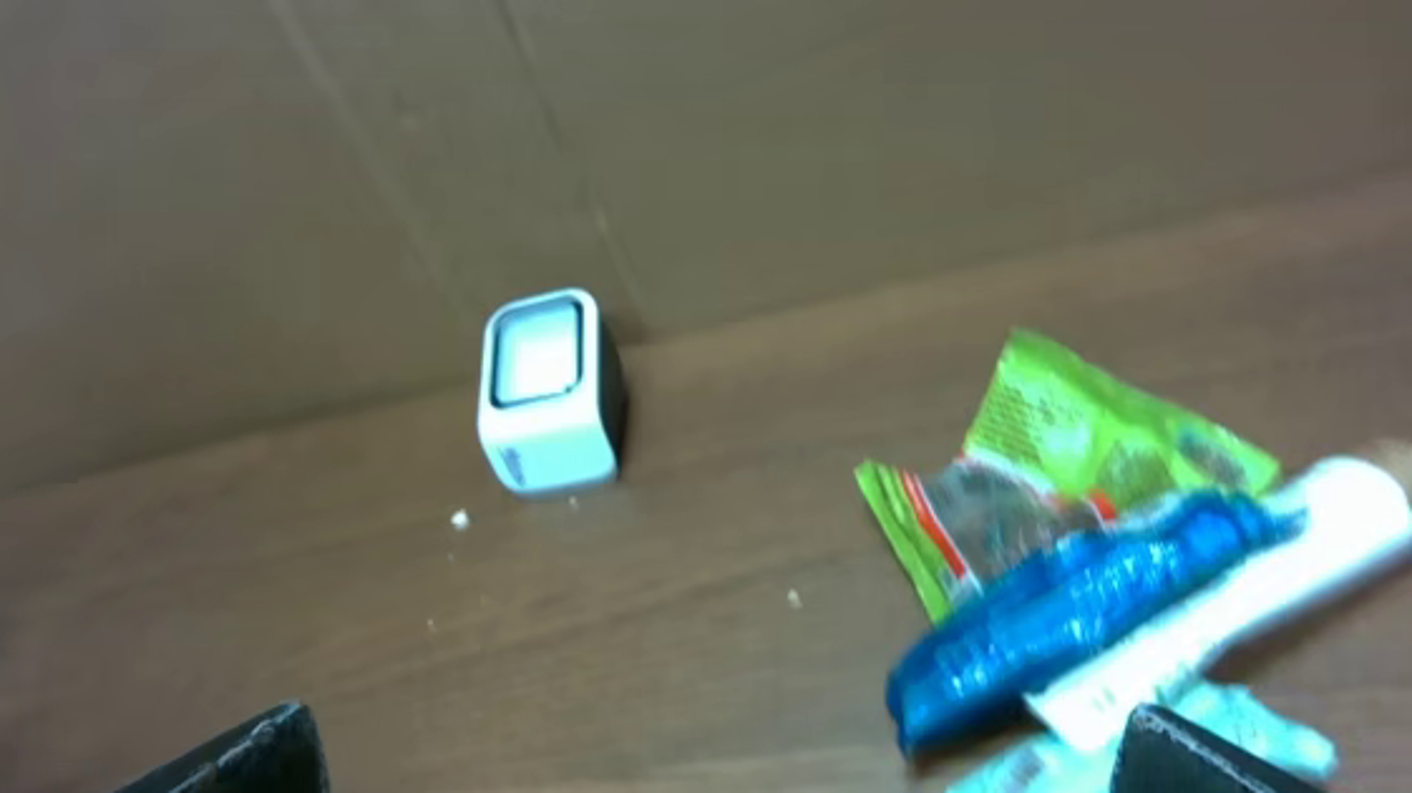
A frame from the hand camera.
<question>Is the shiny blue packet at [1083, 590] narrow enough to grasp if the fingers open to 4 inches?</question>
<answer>Yes</answer>
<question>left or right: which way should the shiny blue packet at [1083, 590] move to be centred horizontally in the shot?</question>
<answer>Left</answer>
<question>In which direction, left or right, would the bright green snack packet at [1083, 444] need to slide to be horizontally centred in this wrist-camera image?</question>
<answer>Left</answer>
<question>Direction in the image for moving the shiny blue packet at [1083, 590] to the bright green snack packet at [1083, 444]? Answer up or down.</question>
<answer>Up</answer>
